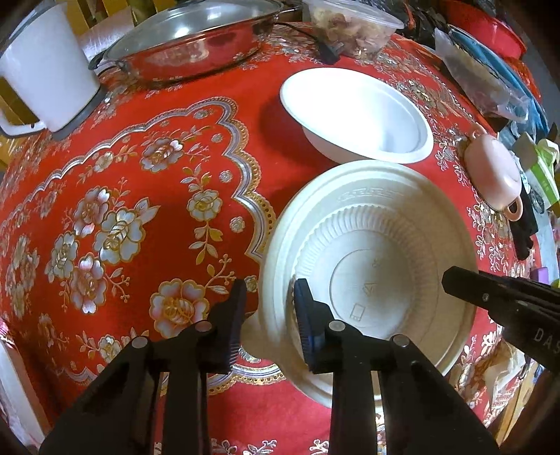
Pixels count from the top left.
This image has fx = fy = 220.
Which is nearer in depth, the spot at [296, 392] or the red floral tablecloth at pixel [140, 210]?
spot at [296, 392]

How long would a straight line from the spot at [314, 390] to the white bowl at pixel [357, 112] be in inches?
8.8

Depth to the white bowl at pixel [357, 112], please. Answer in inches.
7.0

